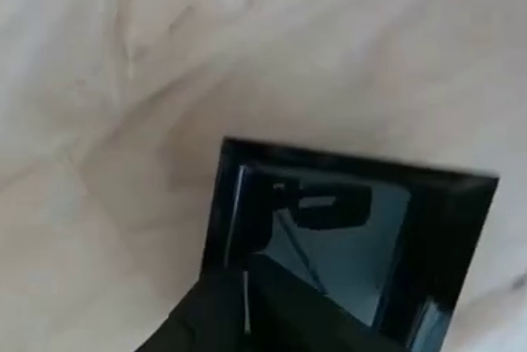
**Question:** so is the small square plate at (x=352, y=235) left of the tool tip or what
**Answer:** no

